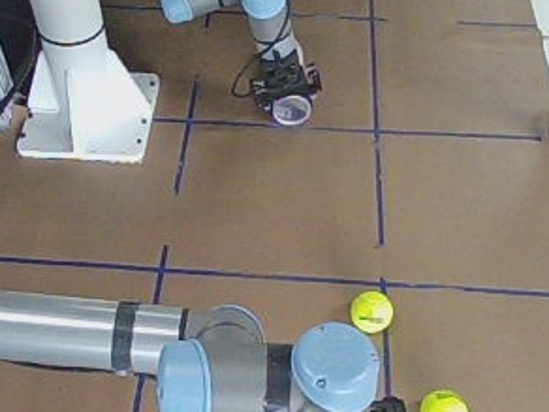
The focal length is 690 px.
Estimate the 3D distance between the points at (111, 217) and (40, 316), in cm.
62.9
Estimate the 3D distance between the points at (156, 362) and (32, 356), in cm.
13.2
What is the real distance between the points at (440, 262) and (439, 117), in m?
0.40
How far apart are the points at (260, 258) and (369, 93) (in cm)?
52.4
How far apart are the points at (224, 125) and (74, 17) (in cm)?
37.5
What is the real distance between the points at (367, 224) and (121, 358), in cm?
71.2
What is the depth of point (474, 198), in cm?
135.7
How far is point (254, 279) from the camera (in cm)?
123.7
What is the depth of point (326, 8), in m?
1.72
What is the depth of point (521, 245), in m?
1.29
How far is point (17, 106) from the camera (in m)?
1.46
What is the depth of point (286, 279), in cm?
124.0
